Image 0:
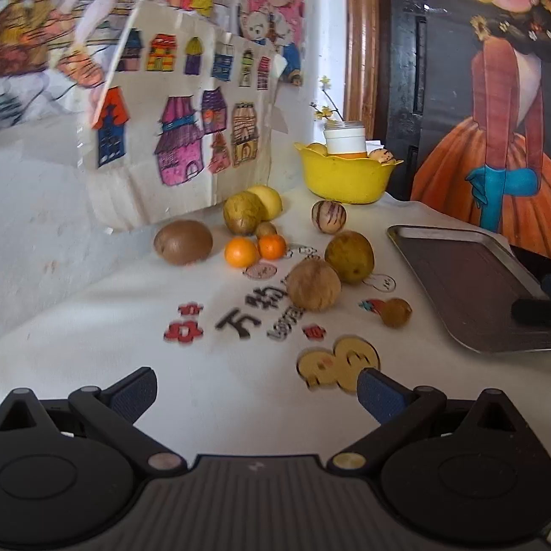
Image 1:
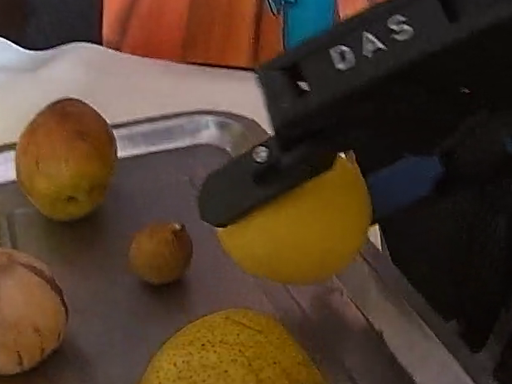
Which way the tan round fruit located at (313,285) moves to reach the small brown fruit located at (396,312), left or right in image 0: right.
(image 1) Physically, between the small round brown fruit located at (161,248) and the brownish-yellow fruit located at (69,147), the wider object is the brownish-yellow fruit.
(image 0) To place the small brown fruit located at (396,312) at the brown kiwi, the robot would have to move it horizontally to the left in the image.
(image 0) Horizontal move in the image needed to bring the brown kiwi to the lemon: right.
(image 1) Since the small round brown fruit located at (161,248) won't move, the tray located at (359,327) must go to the left in the image to meet it.
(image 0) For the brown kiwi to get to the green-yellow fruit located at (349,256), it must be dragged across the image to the right.
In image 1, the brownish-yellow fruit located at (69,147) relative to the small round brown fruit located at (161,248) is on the left.
